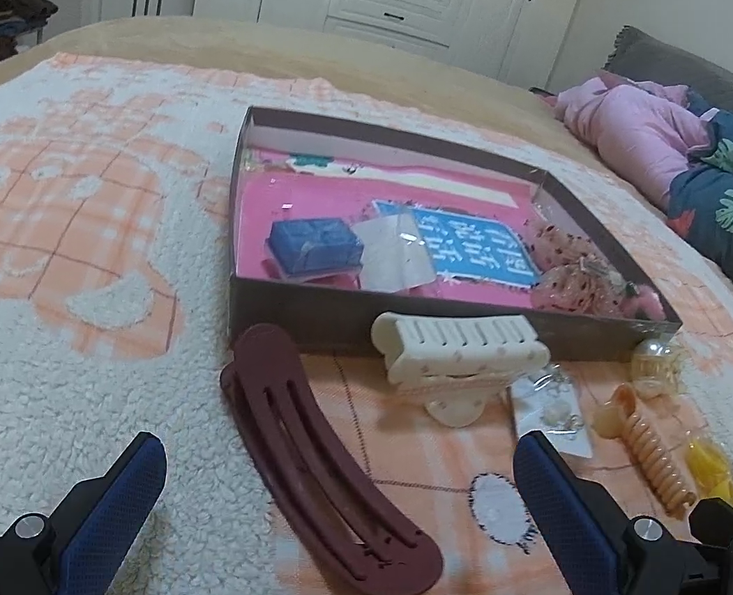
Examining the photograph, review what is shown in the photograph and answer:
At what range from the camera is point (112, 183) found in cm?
24.2

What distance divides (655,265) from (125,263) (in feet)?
1.71

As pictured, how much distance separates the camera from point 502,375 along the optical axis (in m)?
0.17

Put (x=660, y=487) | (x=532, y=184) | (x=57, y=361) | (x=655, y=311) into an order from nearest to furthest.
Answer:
(x=57, y=361) < (x=660, y=487) < (x=655, y=311) < (x=532, y=184)

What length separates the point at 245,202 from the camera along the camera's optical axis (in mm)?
269

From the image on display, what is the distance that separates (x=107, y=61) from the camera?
19.60 inches

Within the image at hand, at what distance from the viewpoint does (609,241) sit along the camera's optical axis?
332 mm

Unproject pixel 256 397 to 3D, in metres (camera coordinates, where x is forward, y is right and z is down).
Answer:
(0.139, -0.037, 0.034)

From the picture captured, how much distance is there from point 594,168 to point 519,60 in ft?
7.36

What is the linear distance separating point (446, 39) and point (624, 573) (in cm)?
289.2

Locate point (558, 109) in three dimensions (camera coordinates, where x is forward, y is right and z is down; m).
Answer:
(1.328, 0.693, -0.678)

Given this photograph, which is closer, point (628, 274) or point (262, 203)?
point (262, 203)

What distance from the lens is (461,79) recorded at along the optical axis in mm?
1257

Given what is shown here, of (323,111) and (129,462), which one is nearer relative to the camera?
(129,462)

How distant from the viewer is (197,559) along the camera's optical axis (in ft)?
0.34

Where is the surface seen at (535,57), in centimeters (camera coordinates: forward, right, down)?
(246.2, 117.9, -165.4)

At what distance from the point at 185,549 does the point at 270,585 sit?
2.8cm

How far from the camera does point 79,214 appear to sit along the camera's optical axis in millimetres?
211

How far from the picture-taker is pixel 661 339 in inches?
9.59

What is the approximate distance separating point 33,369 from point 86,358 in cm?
2.4

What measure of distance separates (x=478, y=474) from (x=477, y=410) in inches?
1.32

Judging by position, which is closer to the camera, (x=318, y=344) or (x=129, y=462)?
(x=129, y=462)

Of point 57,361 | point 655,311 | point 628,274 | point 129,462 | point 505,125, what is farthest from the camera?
point 505,125
